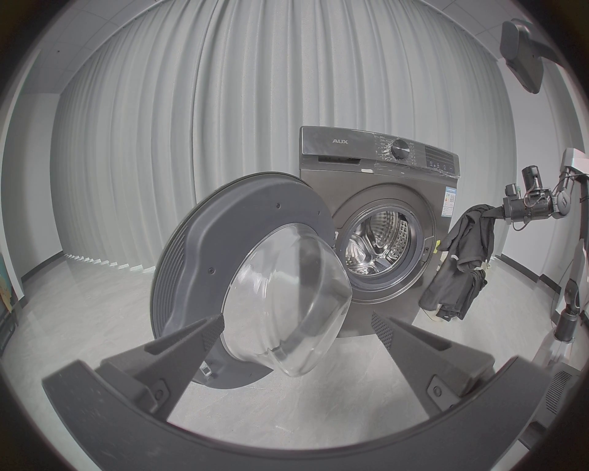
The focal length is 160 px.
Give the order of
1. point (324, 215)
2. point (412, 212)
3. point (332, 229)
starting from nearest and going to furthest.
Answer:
point (324, 215) → point (332, 229) → point (412, 212)

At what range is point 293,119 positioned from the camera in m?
0.800

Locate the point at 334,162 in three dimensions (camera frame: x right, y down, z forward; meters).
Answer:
(0.114, -0.203, 0.416)

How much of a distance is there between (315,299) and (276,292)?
80 millimetres

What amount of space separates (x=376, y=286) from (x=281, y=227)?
504 millimetres

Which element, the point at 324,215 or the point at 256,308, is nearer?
the point at 256,308

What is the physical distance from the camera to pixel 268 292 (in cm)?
20.4

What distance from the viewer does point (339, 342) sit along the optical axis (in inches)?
25.36

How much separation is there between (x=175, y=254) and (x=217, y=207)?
74mm

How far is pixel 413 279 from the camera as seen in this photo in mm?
546

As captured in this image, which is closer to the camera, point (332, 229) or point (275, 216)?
point (275, 216)

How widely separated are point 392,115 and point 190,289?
4.476 ft

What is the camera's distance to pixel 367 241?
0.807 meters

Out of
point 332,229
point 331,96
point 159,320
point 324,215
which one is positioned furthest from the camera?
point 331,96

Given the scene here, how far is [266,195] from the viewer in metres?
0.213

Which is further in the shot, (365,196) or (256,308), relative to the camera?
(365,196)

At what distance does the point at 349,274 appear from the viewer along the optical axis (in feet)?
1.788

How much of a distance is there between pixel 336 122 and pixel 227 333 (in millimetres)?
1134

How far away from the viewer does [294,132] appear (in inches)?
32.86

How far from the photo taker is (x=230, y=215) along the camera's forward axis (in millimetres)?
177

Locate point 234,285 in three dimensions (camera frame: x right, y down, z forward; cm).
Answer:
(-7.8, 6.6, 19.6)

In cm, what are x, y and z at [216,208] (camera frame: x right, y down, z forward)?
(-8.9, -3.0, 17.1)

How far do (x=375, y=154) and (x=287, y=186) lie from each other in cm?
32.4
